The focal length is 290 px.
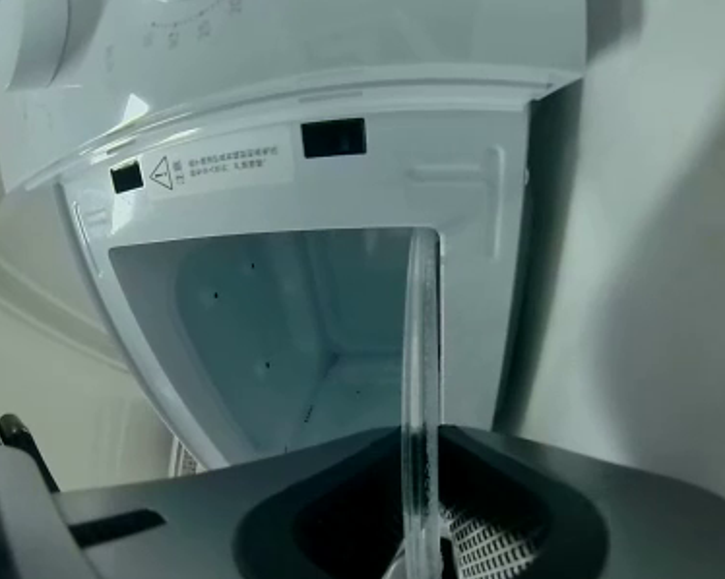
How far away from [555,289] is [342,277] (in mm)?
348

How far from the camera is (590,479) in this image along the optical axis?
0.052 metres

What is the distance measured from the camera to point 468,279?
108 mm

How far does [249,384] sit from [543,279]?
28.8 centimetres

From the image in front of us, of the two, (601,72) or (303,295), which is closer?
(601,72)

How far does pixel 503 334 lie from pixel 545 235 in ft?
0.159

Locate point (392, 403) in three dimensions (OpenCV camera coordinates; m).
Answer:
(0.039, 0.162, 0.398)

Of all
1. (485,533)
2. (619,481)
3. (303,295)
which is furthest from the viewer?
(303,295)

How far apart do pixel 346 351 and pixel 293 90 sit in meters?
0.449

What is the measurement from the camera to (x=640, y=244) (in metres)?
0.054

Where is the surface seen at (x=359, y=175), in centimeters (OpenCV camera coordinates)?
(-0.2, -3.9, 9.9)

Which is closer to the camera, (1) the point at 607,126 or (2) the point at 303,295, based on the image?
(1) the point at 607,126

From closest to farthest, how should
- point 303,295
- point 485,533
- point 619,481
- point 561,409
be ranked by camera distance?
point 619,481 → point 485,533 → point 561,409 → point 303,295

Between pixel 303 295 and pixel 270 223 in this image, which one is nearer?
pixel 270 223

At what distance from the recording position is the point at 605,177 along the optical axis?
0.066 meters

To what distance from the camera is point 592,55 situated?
59 mm

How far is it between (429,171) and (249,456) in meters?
0.288

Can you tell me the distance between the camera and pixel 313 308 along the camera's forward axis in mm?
447

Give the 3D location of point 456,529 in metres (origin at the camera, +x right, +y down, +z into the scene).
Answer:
(0.031, 0.092, 0.088)

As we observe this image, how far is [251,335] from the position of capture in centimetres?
31.9

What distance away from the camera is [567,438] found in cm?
9.2

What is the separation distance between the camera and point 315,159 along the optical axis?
0.099 metres

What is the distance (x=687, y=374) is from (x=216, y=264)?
1.000ft
